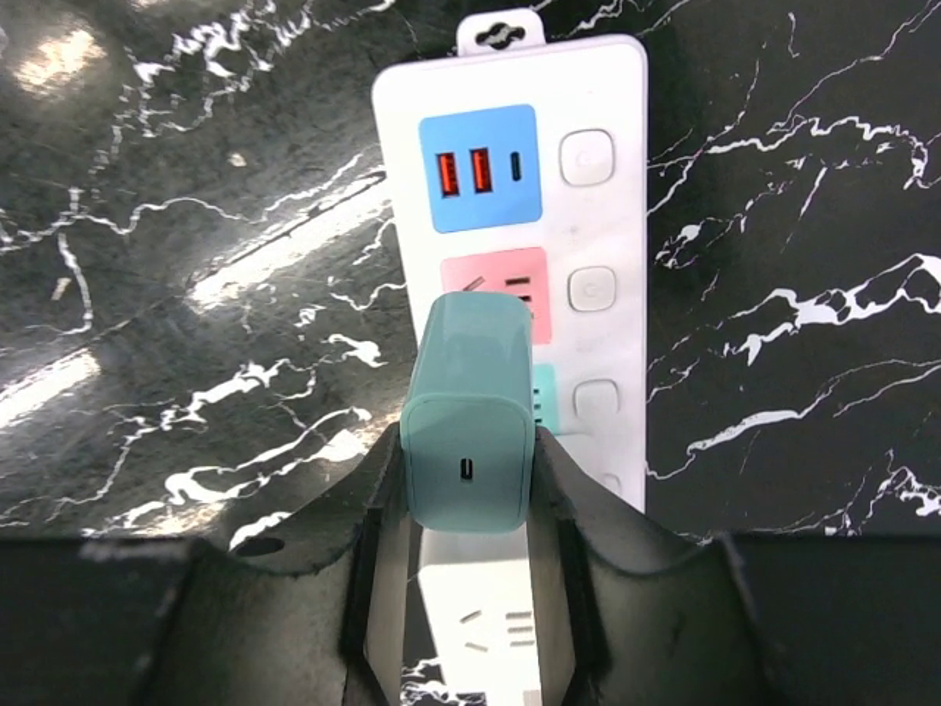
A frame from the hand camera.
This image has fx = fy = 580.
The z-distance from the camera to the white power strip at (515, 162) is seven inches.
